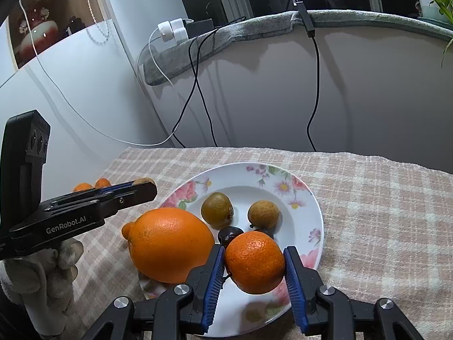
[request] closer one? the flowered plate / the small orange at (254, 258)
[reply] small orange
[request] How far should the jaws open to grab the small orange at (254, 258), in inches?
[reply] 1.2
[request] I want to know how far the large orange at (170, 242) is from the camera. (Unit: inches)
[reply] 5.3
